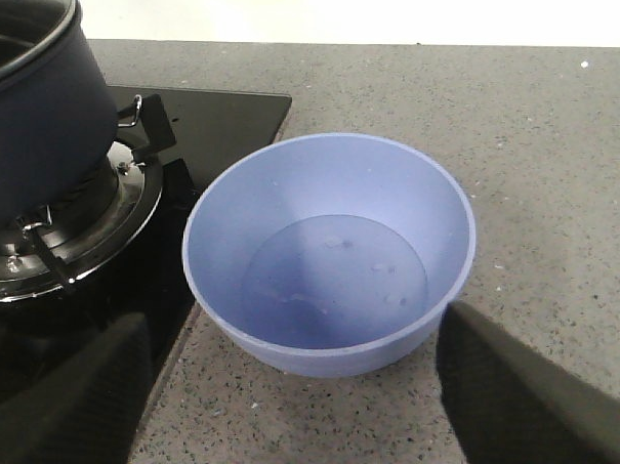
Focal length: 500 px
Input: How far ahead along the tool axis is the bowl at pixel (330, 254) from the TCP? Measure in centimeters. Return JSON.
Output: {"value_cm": 18.8}
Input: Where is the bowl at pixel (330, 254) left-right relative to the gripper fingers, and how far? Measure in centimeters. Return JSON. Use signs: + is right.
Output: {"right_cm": 2.4}
